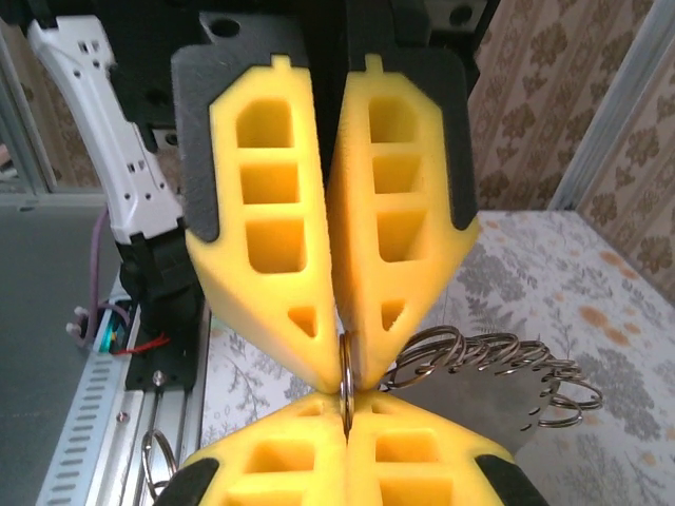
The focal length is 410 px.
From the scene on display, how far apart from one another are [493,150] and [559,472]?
0.584m

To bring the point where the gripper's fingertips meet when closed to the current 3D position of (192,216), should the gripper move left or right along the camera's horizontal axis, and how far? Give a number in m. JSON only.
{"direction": "left", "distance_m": 0.028}

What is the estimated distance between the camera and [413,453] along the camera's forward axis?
0.238 feet

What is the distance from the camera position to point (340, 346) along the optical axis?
0.257ft

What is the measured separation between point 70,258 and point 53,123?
23.0 cm

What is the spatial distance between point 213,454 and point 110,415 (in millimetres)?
430

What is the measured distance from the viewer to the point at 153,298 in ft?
1.377

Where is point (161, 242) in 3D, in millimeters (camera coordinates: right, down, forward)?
(-178, -10, 409)

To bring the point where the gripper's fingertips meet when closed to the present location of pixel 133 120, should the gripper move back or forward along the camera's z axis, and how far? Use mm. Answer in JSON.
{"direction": "forward", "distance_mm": 24}

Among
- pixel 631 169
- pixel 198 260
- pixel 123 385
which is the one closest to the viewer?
pixel 198 260

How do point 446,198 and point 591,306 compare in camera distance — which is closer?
point 446,198

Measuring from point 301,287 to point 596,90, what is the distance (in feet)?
2.934

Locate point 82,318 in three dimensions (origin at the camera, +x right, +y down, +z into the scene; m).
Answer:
(-0.311, 0.080, 0.492)

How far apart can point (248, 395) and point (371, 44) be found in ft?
1.408

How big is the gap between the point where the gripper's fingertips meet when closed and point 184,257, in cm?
36.9

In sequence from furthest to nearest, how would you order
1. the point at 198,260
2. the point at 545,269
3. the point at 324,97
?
the point at 545,269
the point at 324,97
the point at 198,260

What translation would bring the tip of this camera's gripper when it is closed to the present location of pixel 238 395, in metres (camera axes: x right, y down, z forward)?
(-0.112, 0.121, 0.355)

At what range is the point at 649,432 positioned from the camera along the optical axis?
468mm

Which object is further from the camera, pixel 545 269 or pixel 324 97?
pixel 545 269

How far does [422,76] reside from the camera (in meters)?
0.086

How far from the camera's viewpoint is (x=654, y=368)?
1.785 feet

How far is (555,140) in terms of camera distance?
81.8 cm

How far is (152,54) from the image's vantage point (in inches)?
3.80

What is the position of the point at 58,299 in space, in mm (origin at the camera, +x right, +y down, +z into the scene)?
(-360, 60, 520)

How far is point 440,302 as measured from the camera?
1.957ft

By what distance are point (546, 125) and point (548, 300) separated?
0.371 meters

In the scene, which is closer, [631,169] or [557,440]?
[557,440]
